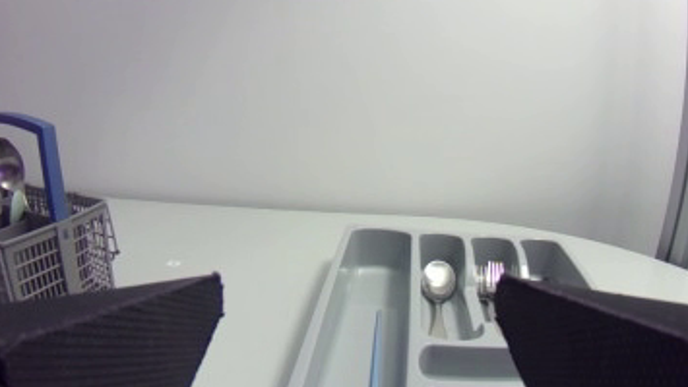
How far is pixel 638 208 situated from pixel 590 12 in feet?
1.423

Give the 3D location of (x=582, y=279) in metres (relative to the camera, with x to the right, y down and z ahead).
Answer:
(0.260, 0.098, 0.427)

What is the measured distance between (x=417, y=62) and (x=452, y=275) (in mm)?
409

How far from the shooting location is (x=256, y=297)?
490 mm

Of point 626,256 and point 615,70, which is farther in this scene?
point 615,70

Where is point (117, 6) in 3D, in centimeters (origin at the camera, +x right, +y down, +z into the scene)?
(-45.3, -36.2, 73.2)

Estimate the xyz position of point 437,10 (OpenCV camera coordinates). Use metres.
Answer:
(0.164, -0.326, 0.726)

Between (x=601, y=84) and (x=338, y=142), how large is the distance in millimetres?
535

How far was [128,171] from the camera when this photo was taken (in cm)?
82.2

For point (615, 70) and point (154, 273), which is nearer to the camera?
point (154, 273)

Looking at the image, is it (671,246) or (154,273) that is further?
(671,246)

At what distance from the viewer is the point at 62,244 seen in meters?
0.351

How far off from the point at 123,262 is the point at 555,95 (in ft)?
2.585

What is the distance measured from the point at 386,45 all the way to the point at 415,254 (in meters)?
0.423

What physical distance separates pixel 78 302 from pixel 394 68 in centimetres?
74.4

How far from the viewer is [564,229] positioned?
0.828m

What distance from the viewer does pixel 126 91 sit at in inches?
30.69

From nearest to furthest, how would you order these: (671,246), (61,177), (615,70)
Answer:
(61,177) → (671,246) → (615,70)

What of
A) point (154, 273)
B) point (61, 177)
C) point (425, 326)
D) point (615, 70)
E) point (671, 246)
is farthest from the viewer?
point (615, 70)

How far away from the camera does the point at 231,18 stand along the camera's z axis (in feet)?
2.425

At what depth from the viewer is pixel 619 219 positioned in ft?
2.685

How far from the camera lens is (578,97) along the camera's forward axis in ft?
2.481

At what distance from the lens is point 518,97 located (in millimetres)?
763
